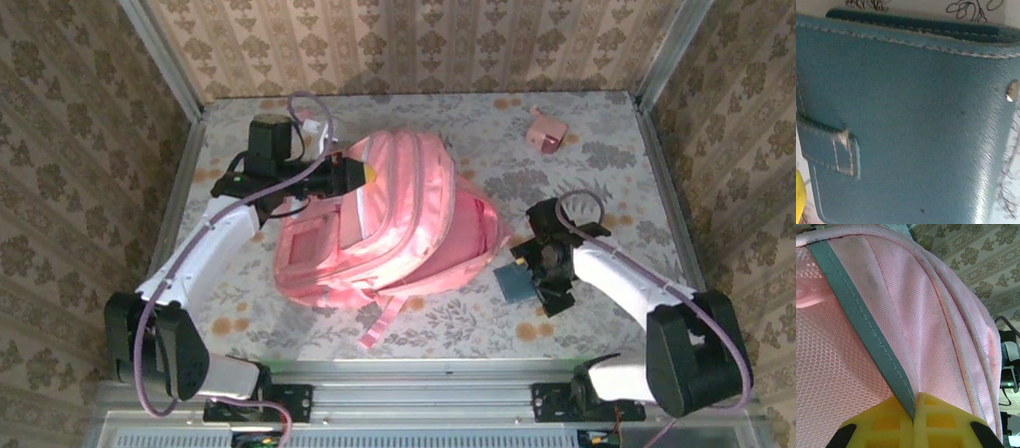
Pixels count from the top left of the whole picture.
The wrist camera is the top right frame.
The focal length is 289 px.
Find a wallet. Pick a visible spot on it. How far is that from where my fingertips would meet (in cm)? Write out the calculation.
Where the fingertips would meet: pixel (947, 180), depth ≈ 9.3 cm
Wallet: pixel (904, 130), depth ≈ 9.6 cm
Forward = object depth − fingertip depth = 9.6 − 9.3 = 0.3 cm
Right of the fingertips ≈ -1.4 cm
Down from the fingertips ≈ -1.6 cm
Total distance = √(forward² + right² + down²) = √(0.3² + (-1.4)² + (-1.6)²) = 2.1 cm
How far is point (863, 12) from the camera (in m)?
0.101
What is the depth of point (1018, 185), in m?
0.124
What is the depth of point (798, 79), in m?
0.099
